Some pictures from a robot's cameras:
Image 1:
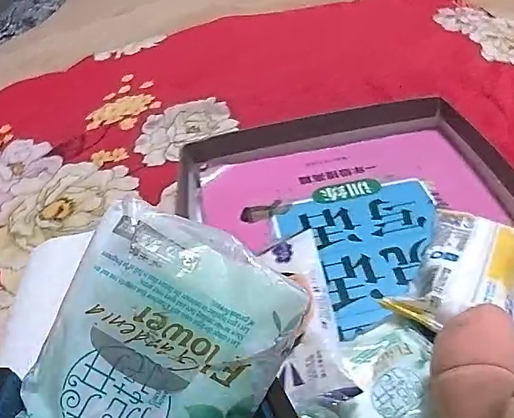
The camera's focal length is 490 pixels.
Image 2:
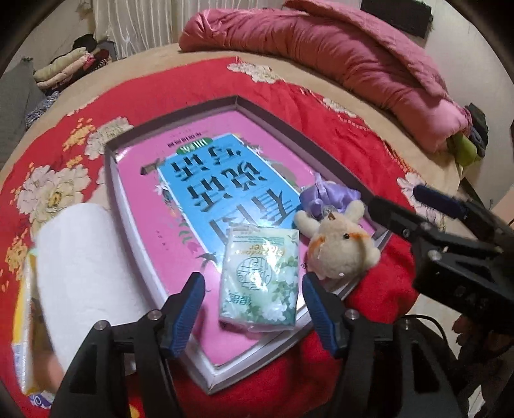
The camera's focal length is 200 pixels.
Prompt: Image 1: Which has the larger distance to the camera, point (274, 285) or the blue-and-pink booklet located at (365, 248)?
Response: the blue-and-pink booklet located at (365, 248)

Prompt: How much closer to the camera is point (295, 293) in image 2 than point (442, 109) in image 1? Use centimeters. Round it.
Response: 25 cm

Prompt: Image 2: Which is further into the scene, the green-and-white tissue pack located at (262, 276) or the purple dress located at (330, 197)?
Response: the purple dress

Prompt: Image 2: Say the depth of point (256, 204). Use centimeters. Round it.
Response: 20 cm

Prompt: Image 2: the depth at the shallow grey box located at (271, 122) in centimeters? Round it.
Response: 26 cm

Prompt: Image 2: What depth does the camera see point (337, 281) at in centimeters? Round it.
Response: 15 cm

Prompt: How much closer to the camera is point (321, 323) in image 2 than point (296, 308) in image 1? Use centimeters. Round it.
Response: 2 cm

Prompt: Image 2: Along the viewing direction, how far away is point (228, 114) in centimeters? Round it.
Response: 29 cm

